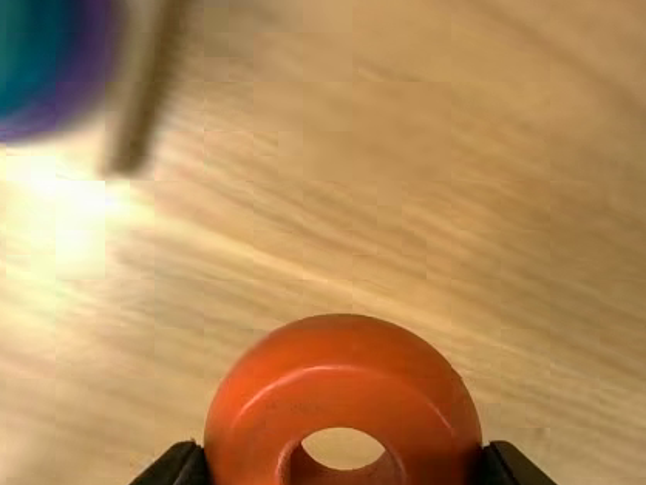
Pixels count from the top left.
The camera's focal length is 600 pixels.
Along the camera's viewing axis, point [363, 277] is 9 inches out.
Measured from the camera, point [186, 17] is 8 inches away.
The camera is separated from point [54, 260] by 9 inches.
